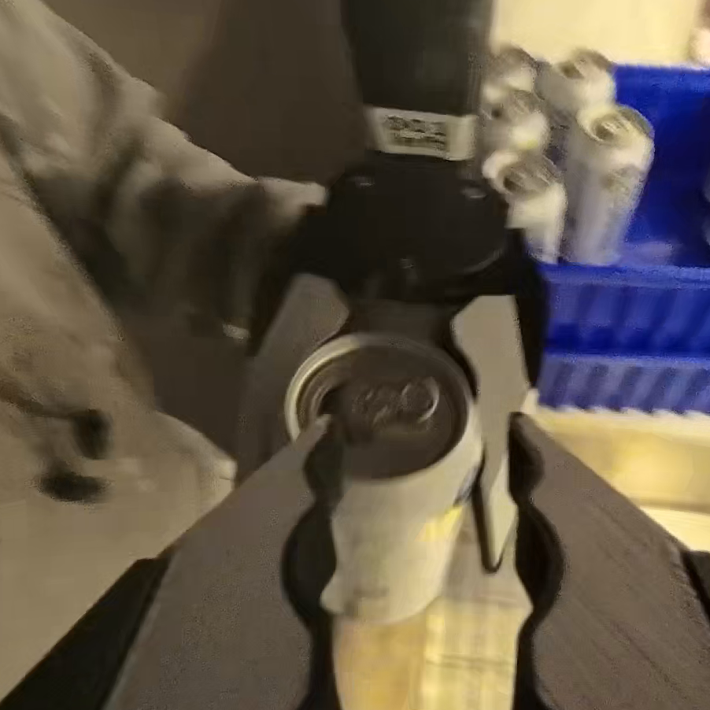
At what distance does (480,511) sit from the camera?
0.196 metres

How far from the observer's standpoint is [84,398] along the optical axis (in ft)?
0.966

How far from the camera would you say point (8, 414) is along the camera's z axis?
0.262 m

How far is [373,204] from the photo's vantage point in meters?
0.263

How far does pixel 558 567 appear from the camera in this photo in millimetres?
86

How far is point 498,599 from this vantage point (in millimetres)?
668

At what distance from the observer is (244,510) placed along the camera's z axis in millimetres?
102

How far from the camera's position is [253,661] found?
0.072 meters
